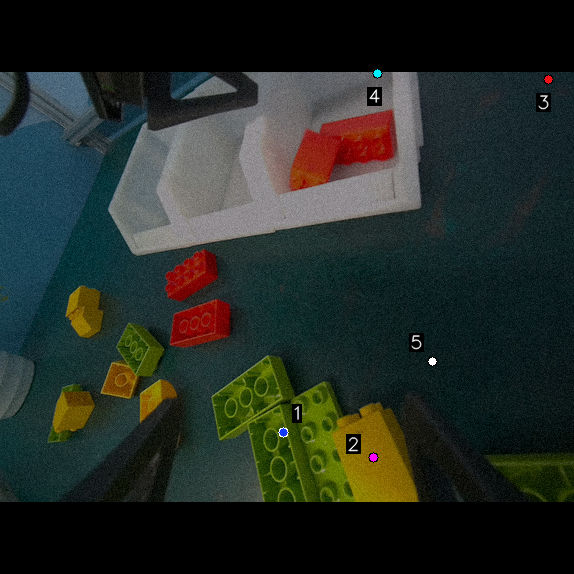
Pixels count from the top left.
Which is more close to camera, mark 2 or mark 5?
Mark 2.
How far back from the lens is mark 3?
It's about 17.7 cm away.
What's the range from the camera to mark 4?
Somewhere near 24.9 cm.
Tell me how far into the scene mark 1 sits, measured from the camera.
It's roughly 18.9 cm from the lens.
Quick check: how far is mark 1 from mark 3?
I get 30.2 cm.
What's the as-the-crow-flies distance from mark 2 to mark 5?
About 6.6 cm, straight-line.
